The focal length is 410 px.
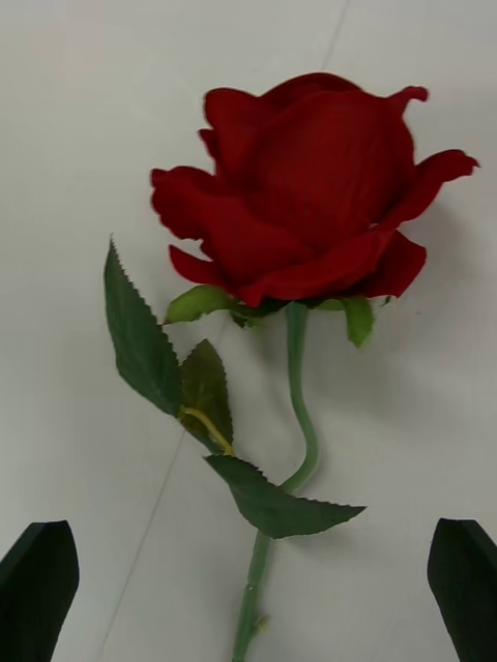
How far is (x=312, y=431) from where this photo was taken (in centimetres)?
16.1

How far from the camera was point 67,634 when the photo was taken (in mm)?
207

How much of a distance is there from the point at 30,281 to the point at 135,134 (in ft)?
0.321

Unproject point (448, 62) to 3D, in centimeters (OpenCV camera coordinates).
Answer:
(7.5, -9.9, 14.7)

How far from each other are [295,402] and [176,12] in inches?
7.55

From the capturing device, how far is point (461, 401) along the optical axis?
143 millimetres

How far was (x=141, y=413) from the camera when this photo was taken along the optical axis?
0.193 m

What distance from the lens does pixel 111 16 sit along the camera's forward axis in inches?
8.20

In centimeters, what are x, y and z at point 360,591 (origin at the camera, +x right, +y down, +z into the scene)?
(4.5, 9.9, 15.4)

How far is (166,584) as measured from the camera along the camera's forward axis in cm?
18.6

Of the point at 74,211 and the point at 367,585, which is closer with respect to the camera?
the point at 367,585

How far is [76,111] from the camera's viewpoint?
0.215 metres

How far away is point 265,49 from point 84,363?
0.556 ft

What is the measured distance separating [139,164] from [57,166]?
0.180 feet

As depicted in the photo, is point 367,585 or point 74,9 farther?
point 74,9

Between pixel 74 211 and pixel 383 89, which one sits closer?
pixel 383 89

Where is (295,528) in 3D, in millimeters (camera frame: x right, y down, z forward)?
(17, 64, 132)

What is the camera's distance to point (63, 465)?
0.211 meters

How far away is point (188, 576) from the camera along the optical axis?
0.595 feet

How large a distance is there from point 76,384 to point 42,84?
0.169 metres

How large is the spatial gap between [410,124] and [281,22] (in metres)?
0.075
